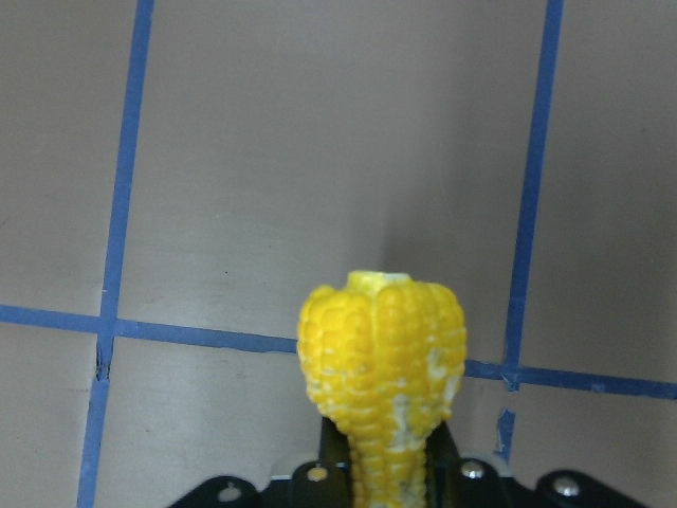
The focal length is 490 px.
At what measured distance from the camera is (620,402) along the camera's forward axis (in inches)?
11.45

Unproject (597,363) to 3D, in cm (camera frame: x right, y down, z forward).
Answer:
(15.2, 6.4, 29.1)

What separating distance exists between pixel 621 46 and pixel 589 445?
0.238 metres

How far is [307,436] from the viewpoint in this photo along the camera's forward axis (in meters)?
0.290

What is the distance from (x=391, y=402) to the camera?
0.448 feet

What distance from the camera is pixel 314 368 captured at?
0.469 feet

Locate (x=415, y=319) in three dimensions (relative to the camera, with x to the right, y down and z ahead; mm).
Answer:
(21, 18, 139)

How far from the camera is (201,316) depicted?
11.41 inches

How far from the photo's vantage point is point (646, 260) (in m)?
0.291

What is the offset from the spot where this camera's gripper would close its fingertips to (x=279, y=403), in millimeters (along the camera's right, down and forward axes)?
(-49, 30, 130)

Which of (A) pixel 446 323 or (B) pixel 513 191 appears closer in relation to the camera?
(A) pixel 446 323

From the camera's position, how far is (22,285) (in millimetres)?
289

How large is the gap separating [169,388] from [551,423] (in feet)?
0.744

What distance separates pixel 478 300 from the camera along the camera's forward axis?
291 mm

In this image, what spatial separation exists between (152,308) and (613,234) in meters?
0.276

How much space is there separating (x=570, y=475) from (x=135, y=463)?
261 mm

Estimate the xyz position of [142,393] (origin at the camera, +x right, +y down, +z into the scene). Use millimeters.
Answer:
(-118, 81, 289)

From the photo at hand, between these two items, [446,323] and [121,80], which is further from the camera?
[121,80]

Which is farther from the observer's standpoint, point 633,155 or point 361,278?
point 633,155

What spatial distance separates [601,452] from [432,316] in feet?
0.725

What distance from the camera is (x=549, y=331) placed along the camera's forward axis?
29.1cm

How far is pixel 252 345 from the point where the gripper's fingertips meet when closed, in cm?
14.5

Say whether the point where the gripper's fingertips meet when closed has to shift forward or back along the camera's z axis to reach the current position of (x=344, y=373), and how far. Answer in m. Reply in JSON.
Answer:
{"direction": "back", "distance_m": 0.023}

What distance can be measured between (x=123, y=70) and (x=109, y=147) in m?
0.046

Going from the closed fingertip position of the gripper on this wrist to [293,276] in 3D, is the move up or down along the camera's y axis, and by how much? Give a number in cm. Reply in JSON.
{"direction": "up", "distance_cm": 4.5}
